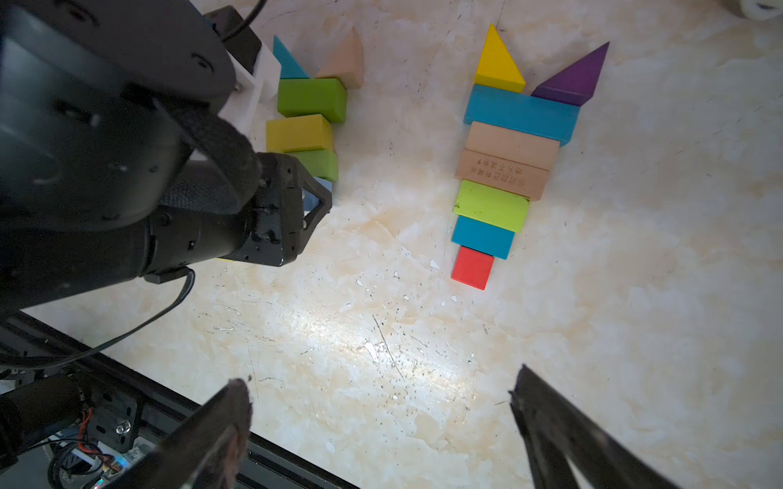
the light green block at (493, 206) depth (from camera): 9.6 in
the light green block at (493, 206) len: 2.4 in
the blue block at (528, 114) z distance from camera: 9.3 in
